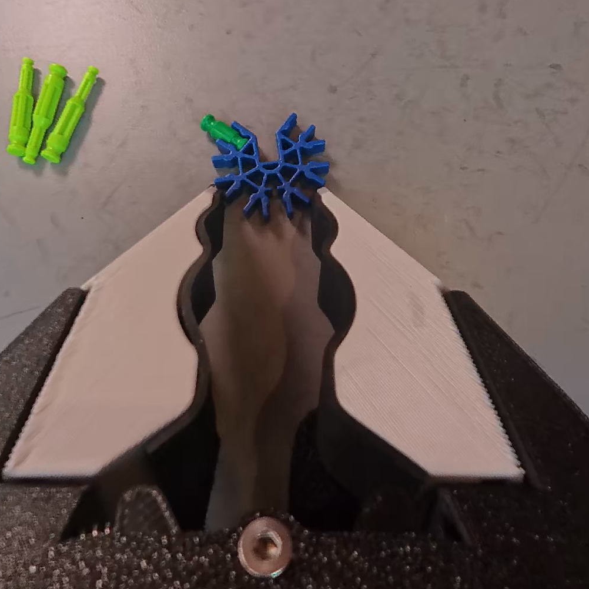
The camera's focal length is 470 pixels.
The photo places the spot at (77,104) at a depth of 15 cm.
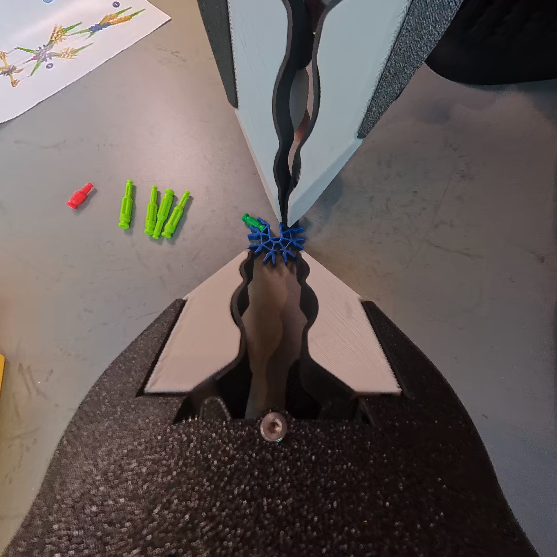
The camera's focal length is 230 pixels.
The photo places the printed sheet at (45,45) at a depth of 21 cm.
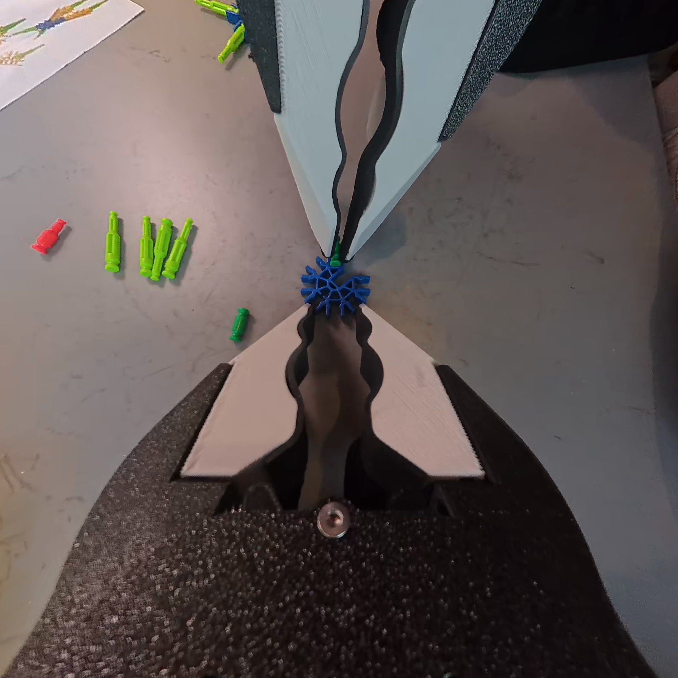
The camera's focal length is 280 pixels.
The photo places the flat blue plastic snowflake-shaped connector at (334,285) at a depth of 15 cm.
